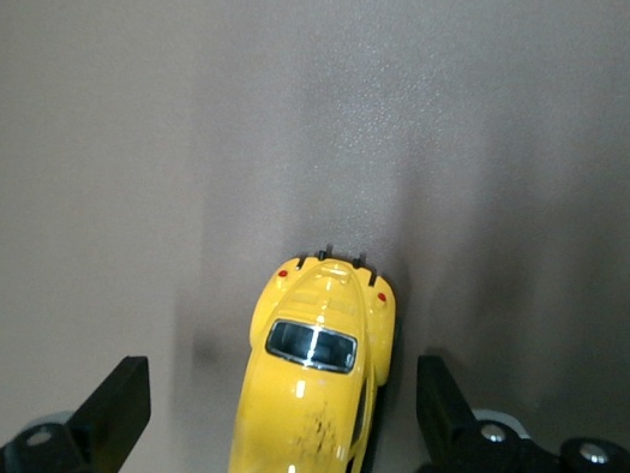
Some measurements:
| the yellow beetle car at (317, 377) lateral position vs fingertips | right by 1.2 cm |
